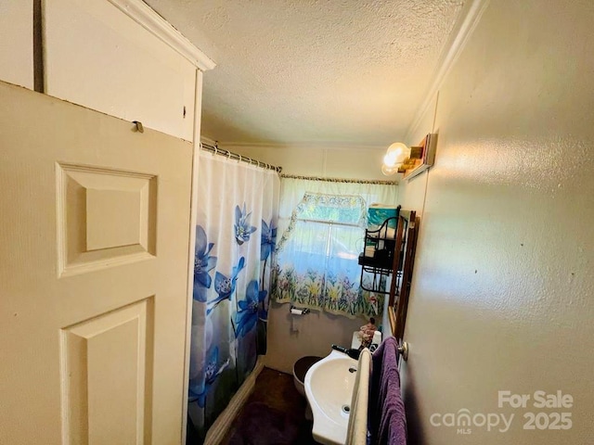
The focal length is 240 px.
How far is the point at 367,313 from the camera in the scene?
6.89 ft

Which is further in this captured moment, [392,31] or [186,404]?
[186,404]

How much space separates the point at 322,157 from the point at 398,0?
62.1 inches

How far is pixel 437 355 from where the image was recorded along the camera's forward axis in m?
0.60

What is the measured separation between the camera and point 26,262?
0.48m

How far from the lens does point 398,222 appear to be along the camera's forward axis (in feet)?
4.20

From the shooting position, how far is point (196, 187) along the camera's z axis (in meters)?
0.93

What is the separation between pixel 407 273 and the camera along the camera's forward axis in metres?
1.02

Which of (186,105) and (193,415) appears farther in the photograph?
(193,415)

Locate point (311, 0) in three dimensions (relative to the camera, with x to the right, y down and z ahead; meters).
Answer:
(0.04, -0.55, 0.60)

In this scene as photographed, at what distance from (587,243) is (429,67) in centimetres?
84

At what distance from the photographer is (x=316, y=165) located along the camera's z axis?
2.18m

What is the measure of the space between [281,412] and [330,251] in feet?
4.50

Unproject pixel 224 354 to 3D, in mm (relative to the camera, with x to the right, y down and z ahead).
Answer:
(-500, 908, 1667)

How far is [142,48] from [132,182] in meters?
0.38

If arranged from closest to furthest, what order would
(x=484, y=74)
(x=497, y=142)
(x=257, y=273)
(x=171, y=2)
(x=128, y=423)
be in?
(x=497, y=142) → (x=484, y=74) → (x=171, y=2) → (x=128, y=423) → (x=257, y=273)

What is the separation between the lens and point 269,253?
2207 mm

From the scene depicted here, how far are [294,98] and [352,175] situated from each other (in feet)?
3.48

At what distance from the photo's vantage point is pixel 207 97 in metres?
1.25

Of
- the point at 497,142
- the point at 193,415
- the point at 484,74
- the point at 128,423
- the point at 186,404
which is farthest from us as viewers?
the point at 193,415

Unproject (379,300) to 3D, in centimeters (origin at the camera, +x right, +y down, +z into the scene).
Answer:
(70, 66, 206)

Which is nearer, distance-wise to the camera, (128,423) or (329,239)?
(128,423)

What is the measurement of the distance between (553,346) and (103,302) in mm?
876
